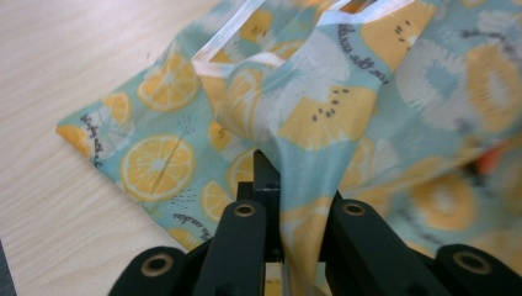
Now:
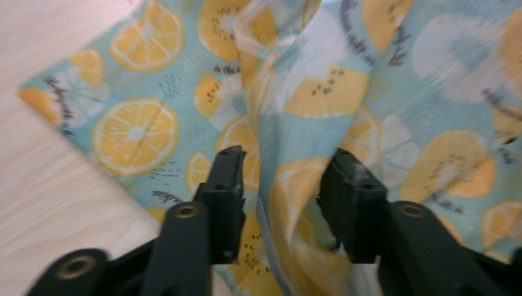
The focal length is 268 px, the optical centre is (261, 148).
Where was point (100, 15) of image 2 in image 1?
[124, 68]
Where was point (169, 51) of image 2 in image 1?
[186, 94]
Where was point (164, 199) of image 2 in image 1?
[183, 220]
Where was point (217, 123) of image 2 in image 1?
[227, 156]
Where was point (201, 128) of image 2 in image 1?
[213, 161]
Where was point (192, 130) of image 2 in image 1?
[206, 162]
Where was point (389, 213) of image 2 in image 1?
on the gripper
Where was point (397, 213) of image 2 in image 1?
on the gripper
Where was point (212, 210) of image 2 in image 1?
on the gripper
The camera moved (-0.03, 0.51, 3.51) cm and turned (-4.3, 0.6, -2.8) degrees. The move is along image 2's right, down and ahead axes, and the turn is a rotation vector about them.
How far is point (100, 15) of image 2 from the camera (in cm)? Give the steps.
Match in image 1: (124, 68)
Lens distortion: small
Without the rotation = (124, 68) rotated by (4.3, -0.6, 2.8) degrees = (121, 38)
Disparity in y = 38 − 15 = 23 px
Pixels from centre = 38 − 148 = -110 px
Depth = (focal length × move down − pixels from centre × move ahead) ÷ disparity = (268 × 0.51 − (-110) × 3.51) ÷ 23 = (136.68 − (-386.1)) ÷ 23 = 522.78 ÷ 23 = 22.7 cm
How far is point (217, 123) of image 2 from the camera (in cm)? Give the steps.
Match in image 1: (227, 156)
Lens distortion: small
Without the rotation = (227, 156) rotated by (4.3, -0.6, 2.8) degrees = (224, 134)
Disparity in y = 134 − 123 = 11 px
Pixels from centre = 134 − 148 = -14 px
Depth = (focal length × move down − pixels from centre × move ahead) ÷ disparity = (268 × 0.51 − (-14) × 3.51) ÷ 11 = (136.68 − (-49.14)) ÷ 11 = 185.82 ÷ 11 = 16.9 cm
